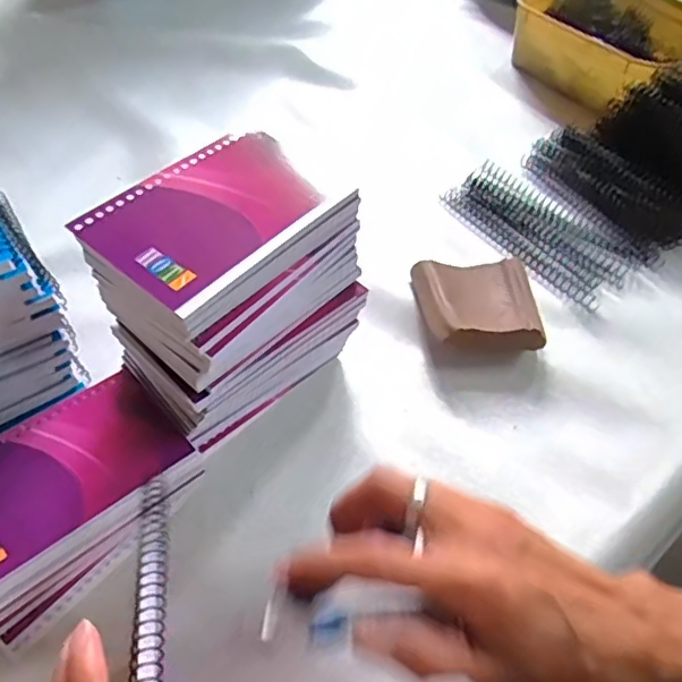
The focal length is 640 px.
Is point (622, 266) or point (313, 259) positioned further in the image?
point (622, 266)

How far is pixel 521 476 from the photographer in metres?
0.406

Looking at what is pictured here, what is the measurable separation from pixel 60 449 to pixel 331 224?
201mm

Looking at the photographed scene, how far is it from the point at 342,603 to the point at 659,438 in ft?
0.951

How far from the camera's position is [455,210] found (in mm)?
574

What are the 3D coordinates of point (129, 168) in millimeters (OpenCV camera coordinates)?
(-196, -160, 596)

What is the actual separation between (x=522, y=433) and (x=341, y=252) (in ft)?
0.566

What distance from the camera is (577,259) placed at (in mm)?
536

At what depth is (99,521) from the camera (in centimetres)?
34.9

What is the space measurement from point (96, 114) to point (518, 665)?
0.609 m

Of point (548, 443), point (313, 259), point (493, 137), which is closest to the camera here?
point (313, 259)

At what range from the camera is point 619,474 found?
414mm

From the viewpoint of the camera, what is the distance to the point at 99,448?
373mm

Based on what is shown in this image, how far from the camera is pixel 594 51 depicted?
2.157 feet

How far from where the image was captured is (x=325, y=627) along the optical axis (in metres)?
0.235

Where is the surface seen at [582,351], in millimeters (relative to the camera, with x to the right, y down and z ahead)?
(178, 8, 475)

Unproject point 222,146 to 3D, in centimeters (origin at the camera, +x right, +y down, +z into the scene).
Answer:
(-6.7, -11.1, 36.7)

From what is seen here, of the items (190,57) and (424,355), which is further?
(190,57)

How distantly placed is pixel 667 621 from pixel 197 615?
22.9 centimetres

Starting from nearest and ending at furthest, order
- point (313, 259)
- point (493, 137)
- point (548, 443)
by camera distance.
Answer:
point (313, 259) → point (548, 443) → point (493, 137)

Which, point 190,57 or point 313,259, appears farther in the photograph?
point 190,57

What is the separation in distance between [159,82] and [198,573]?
20.24 inches

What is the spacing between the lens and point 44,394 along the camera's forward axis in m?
0.415
